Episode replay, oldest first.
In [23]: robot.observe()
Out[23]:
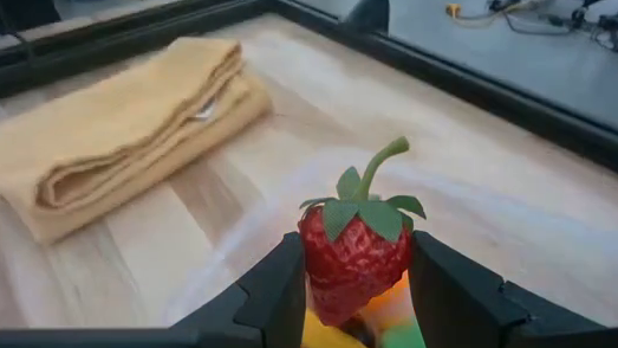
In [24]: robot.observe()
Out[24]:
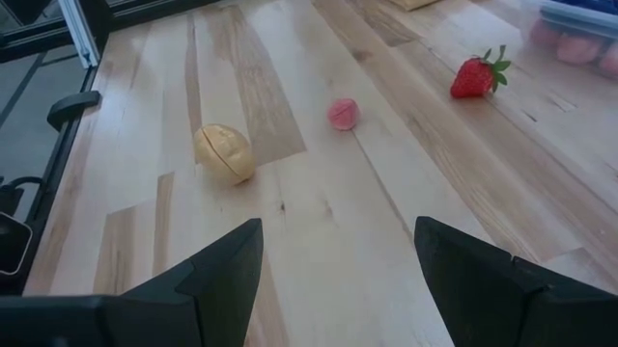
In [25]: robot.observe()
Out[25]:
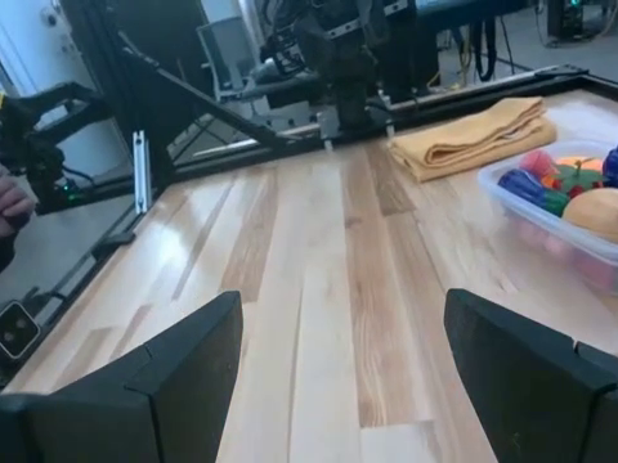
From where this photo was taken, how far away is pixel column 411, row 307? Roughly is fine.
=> 0.3 m
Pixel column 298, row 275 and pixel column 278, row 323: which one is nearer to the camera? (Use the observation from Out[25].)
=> pixel column 278, row 323
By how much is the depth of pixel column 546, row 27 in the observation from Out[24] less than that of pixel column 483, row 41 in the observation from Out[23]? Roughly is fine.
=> 2.0 m
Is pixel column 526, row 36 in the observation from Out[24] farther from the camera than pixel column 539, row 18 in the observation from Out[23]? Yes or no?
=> no
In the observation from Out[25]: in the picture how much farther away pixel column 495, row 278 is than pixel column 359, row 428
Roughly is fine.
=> 0.1 m
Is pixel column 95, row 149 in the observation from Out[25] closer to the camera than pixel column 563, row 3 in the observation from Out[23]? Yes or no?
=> no
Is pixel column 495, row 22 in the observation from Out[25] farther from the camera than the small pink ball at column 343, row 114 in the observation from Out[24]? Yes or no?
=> yes
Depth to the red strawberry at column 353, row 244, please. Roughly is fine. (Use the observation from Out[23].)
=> 0.1 m
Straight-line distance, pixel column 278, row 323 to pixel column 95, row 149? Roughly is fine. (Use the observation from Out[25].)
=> 3.5 m
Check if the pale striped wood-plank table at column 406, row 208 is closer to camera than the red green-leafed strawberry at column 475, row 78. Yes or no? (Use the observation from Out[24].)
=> yes
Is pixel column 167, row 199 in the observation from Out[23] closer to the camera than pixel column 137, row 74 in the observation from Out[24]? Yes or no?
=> yes
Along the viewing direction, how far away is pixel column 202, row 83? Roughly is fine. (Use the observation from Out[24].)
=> 0.4 m
